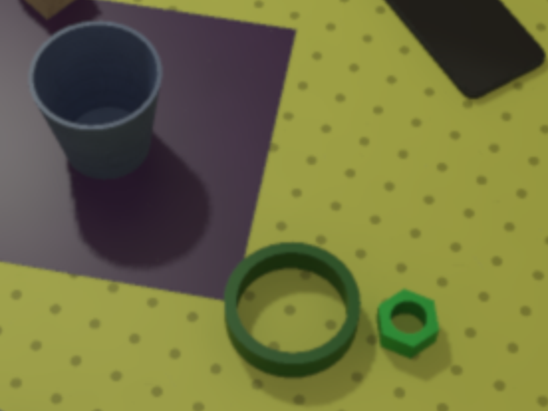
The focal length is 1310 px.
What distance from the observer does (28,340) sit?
35.24 inches

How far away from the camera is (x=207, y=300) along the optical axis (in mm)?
913

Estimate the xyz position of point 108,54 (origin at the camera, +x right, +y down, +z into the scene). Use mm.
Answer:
(-119, -108, 952)

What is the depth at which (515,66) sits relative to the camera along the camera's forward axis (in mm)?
1011

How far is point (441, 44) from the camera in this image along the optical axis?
3.351 ft

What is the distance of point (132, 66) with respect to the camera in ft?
3.124

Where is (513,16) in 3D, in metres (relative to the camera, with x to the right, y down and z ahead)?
(0.185, -0.145, 1.036)

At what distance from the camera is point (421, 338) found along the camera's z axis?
2.879 feet

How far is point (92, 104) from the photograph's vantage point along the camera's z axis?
98.6 centimetres

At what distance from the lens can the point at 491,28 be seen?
1.030 metres

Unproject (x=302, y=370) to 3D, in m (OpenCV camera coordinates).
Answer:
(0.019, 0.110, 0.872)

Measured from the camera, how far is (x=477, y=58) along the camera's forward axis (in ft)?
3.329
